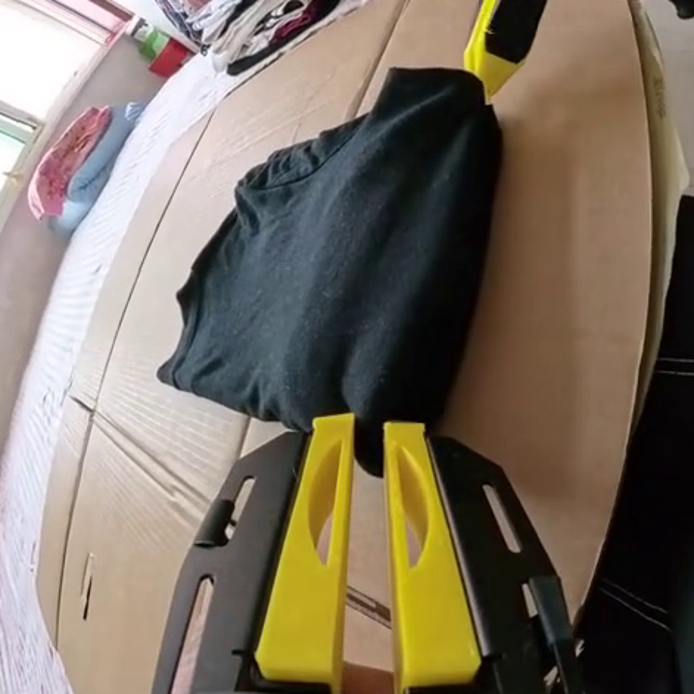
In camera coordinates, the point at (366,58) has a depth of 20 inches.
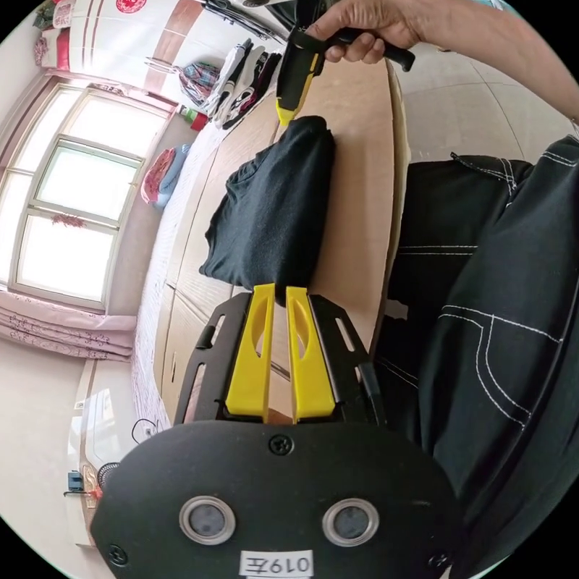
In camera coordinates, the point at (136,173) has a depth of 89 inches.
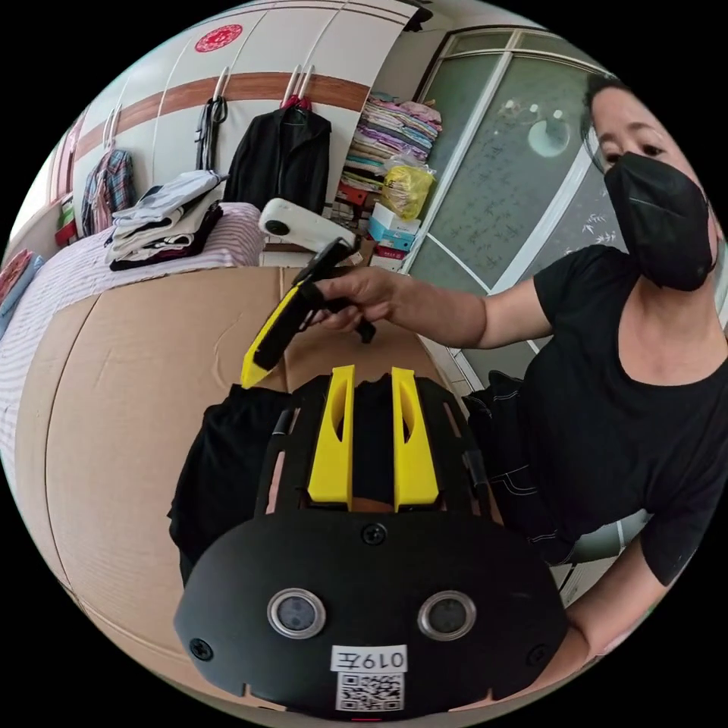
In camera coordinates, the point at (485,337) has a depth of 15 inches.
